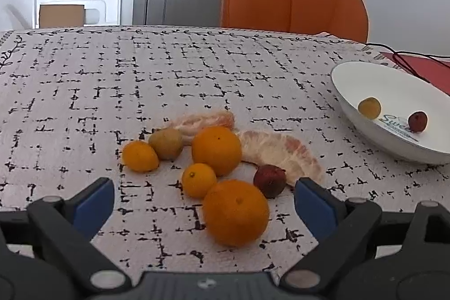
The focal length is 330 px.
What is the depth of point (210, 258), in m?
0.19
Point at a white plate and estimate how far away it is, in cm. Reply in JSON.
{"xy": [401, 94], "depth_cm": 39.7}
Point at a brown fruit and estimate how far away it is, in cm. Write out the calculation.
Pixel: (270, 179)
Opposite edges: (255, 173), (283, 187)
Apparent span = sqrt((283 - 255)^2 + (187 - 173)^2) = 31 px
Real span ≈ 2.3 cm
Distance = focal length * real span / apparent span = 330 * 2.3 / 31 = 24.5 cm
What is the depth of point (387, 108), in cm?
38.0
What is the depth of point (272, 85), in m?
0.39
